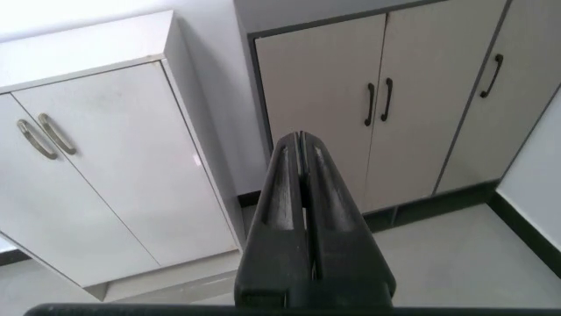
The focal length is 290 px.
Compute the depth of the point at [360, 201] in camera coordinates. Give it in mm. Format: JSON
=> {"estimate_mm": 1007}
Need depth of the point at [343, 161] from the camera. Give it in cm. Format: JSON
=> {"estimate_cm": 82.1}
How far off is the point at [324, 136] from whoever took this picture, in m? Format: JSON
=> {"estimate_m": 0.732}
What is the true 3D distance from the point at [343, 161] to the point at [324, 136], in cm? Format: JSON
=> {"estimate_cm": 12.9}
